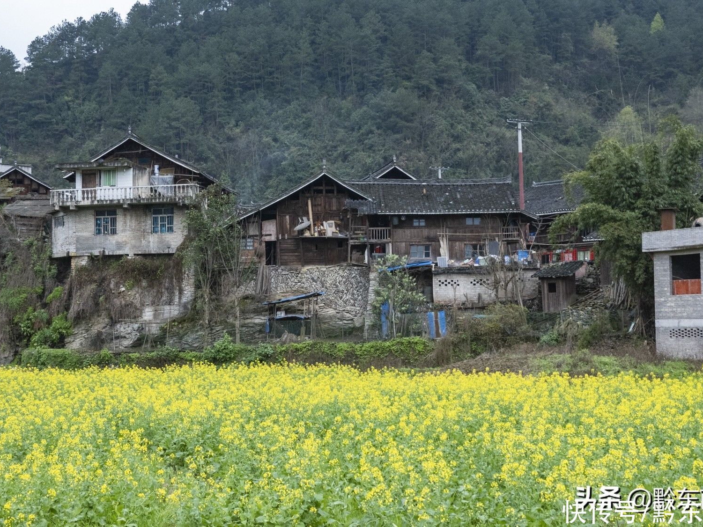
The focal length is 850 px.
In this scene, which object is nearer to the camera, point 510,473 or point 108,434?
point 510,473

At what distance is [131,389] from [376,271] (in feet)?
58.6

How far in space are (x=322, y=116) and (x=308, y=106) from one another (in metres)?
2.12

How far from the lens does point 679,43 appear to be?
77.4 metres

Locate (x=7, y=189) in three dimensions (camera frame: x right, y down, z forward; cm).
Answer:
(-1869, -404, 4615)

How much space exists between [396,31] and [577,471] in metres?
65.7

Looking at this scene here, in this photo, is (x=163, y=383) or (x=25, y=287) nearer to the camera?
(x=163, y=383)

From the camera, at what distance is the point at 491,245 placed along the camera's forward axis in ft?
135

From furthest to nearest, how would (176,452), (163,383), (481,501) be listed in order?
(163,383)
(176,452)
(481,501)

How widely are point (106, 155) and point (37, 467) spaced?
30941 mm

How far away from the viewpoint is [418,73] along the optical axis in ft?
225

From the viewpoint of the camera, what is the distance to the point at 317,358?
31316 millimetres

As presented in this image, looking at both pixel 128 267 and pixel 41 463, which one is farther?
pixel 128 267

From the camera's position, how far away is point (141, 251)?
132ft

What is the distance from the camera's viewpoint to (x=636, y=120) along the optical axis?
67056 millimetres

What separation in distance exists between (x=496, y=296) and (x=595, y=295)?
414cm

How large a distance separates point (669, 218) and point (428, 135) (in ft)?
122

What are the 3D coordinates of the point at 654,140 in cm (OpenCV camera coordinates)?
(1170, -476, 3310)

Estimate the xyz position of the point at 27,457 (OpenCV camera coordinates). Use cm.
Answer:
(-499, 299, 1307)

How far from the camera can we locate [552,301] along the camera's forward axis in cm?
3747

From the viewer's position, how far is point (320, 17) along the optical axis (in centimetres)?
7785

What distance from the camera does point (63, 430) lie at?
15.7 m

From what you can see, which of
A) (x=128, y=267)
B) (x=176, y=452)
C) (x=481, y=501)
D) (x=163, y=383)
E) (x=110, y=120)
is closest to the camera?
(x=481, y=501)
